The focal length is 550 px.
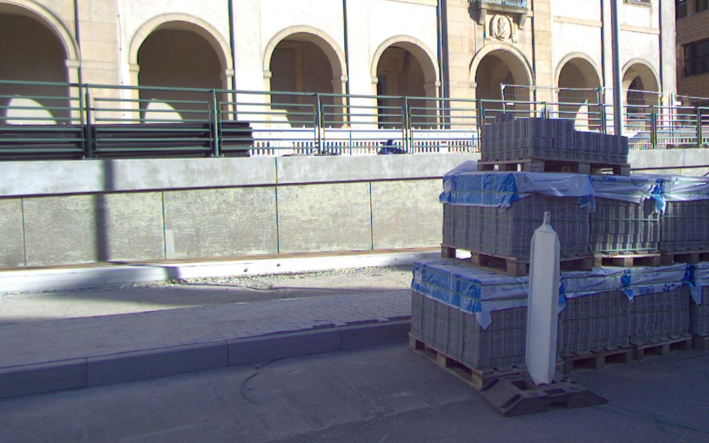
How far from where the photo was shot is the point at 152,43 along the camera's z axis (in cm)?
1704

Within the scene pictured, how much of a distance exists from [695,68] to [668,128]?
17.1 meters

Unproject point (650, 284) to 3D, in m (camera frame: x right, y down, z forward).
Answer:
(2.71, 0.56, 4.83)

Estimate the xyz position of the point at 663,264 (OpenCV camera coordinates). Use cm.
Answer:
(288, 39, 490)

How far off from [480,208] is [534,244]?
804 mm

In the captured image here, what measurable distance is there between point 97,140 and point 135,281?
7.92 feet

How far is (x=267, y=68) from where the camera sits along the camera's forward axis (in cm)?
1859

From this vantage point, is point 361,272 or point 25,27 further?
point 25,27

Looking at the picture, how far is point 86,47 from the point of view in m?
13.7

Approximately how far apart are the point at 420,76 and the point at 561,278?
17.2 m

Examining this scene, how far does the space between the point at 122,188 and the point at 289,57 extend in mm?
10417

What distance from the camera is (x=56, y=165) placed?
929 centimetres

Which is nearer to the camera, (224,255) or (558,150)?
(558,150)

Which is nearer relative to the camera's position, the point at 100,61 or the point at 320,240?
the point at 320,240

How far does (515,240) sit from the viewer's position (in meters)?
4.31

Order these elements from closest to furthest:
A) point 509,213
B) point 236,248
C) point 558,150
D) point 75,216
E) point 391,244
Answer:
point 509,213, point 558,150, point 75,216, point 236,248, point 391,244

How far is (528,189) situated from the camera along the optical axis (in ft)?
14.1

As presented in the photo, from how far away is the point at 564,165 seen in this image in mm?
4756

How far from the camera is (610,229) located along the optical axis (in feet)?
15.6

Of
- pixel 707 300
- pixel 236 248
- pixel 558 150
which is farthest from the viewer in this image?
pixel 236 248

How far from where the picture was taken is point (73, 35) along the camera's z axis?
536 inches

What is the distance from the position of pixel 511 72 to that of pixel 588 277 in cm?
1660

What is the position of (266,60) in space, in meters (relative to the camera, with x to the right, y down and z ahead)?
(-2.44, -4.33, 15.63)
